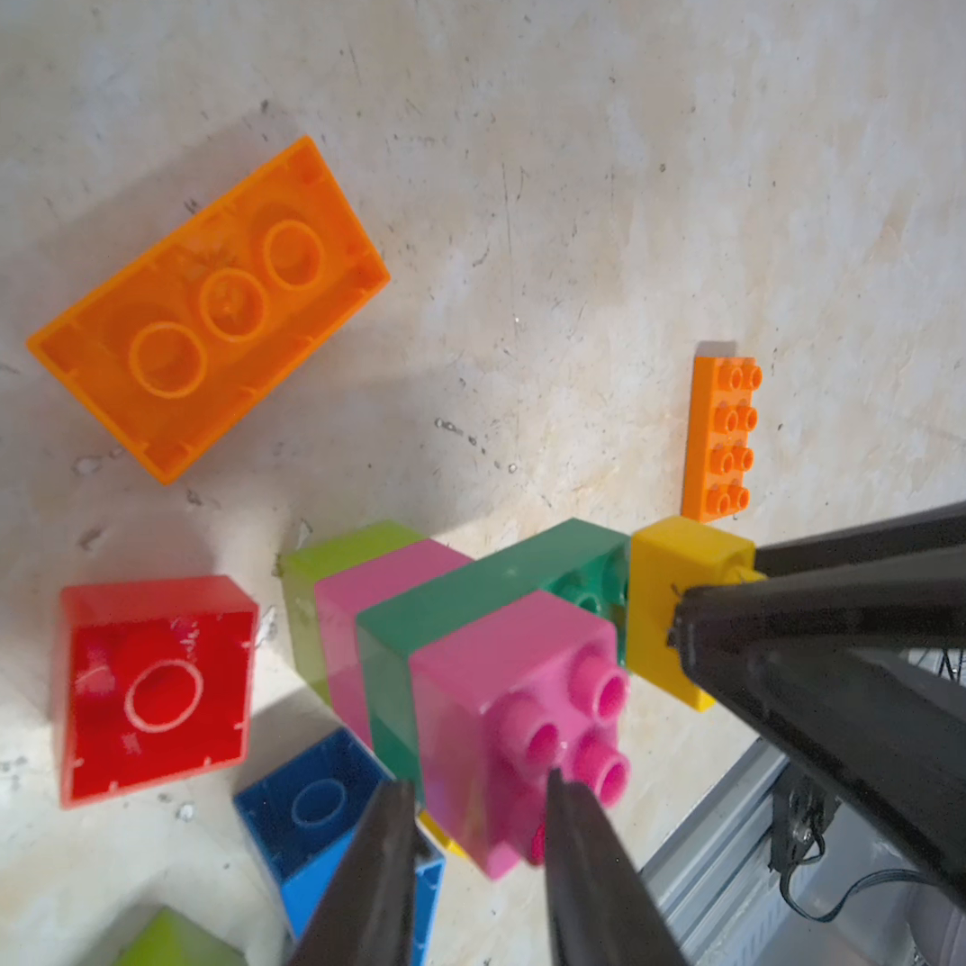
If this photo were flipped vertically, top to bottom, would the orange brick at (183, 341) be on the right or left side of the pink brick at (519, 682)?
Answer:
left
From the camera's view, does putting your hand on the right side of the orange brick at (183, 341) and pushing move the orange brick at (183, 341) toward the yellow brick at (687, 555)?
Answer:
no
